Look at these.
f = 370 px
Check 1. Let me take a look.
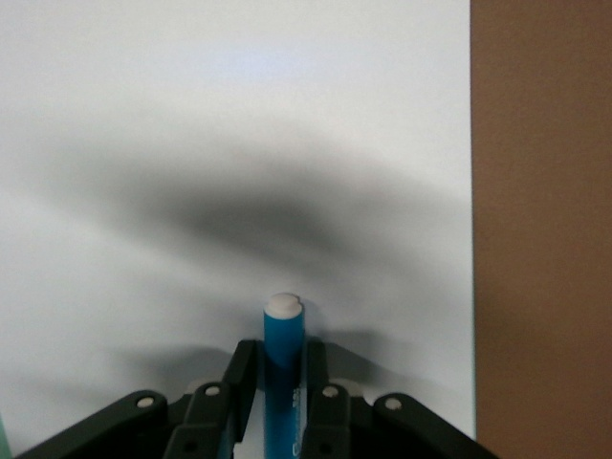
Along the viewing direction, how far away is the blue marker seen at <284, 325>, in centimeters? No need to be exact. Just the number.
14
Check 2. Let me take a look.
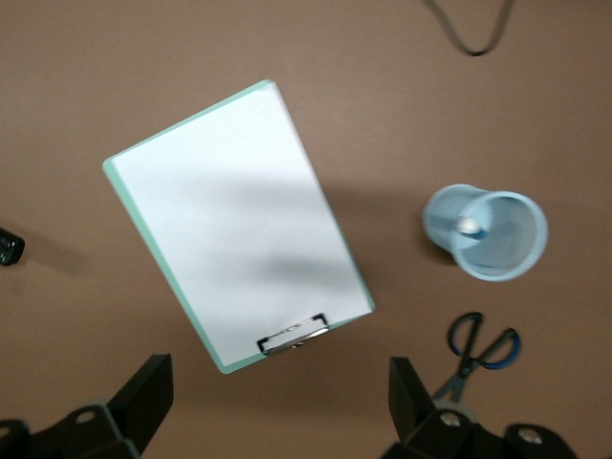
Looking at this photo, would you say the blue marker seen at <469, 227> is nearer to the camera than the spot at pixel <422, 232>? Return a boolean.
True
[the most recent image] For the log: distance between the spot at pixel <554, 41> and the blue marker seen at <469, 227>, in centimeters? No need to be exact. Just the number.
26
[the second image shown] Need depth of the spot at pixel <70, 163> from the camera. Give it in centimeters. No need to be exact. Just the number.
43
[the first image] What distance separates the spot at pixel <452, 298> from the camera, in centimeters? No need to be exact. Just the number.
16
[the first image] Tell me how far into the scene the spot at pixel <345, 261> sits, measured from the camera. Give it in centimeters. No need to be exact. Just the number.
15
